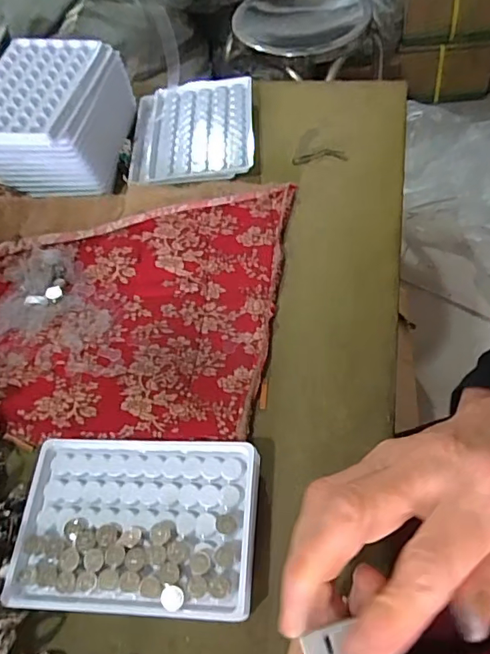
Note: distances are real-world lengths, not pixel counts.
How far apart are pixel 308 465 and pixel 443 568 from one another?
13.9 centimetres

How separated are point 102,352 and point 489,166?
1.24 meters

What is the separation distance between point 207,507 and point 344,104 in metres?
0.40

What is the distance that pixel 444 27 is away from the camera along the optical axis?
155.6 centimetres

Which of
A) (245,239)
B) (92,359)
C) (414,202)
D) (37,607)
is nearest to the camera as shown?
(37,607)

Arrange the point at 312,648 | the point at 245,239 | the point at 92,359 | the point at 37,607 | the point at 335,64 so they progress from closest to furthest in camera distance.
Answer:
the point at 312,648 < the point at 37,607 < the point at 92,359 < the point at 245,239 < the point at 335,64

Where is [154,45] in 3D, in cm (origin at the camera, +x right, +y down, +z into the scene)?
(-25.6, -78.3, 151.3)

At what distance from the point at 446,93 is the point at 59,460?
1847 millimetres

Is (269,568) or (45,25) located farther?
(45,25)

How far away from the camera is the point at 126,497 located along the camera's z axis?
0.887ft

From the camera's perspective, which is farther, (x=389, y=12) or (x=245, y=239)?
(x=389, y=12)

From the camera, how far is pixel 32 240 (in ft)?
1.32

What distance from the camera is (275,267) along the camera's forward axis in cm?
37.3

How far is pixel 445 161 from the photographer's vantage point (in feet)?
4.41

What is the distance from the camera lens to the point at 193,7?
147.0 centimetres

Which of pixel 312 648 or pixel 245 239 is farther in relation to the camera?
pixel 245 239

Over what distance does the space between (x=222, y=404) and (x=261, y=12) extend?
0.98 m

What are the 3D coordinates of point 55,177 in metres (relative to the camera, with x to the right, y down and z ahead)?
(-0.158, -0.121, 0.430)

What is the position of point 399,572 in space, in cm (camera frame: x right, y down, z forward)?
(5.6, 8.9, 16.6)

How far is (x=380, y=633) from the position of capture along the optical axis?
0.515 feet

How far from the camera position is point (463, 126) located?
1.37m

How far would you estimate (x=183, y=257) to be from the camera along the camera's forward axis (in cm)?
37.9

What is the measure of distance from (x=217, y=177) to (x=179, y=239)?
82mm
